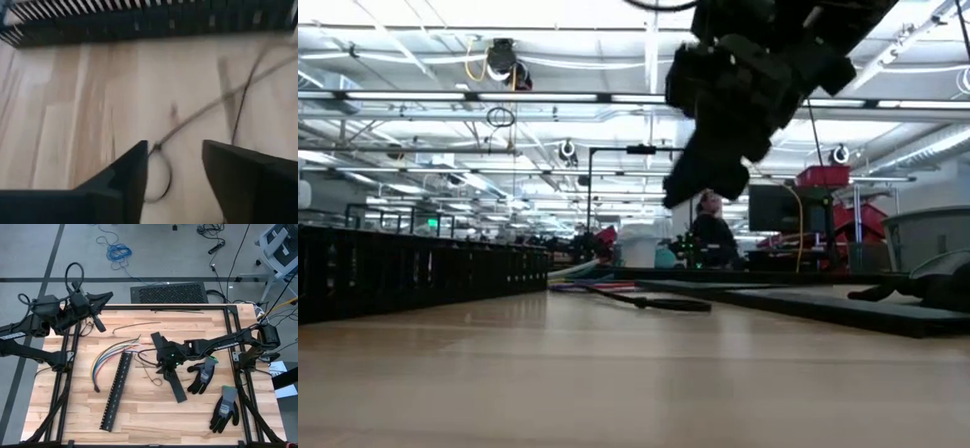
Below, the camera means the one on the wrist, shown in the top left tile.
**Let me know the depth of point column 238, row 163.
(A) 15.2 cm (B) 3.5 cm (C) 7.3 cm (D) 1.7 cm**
C

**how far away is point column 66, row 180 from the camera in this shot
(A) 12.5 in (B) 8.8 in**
B

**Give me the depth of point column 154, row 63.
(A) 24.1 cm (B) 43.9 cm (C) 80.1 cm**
A

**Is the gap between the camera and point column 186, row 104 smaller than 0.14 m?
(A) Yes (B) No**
B

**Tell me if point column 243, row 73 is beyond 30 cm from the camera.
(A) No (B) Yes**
A

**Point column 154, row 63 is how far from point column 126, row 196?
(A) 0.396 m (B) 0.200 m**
B

